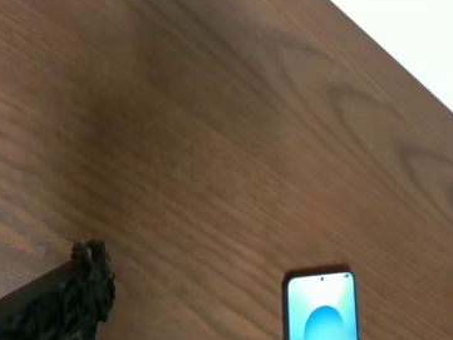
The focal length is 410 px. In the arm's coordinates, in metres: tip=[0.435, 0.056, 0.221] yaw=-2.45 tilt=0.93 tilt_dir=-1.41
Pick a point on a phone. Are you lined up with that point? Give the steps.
Phone: at (320, 320)
Where the gripper would land, going straight down: (99, 268)
Gap right in the picture ≈ 0.181 m
Gap up in the picture ≈ -0.041 m
Picture right, in the arm's axes = (cos(yaw), sin(yaw)) = (cos(-2.45), sin(-2.45)) = (-0.770, -0.638)
Picture up, in the arm's axes = (-sin(yaw), cos(yaw)) = (0.638, -0.770)
Move = gap right × picture right + gap up × picture up = 0.181 × (-0.770, -0.638) + (-0.041) × (0.638, -0.770) = (-0.166, -0.084) m
Target = tip + move = (0.435, 0.056) + (-0.166, -0.084) = (0.269, -0.028) m
Length of the move = √((-0.166)² + (-0.084)²) = 0.186 m
Lined up (within 0.02 m)? 0.186 ≥ 0.02, so no
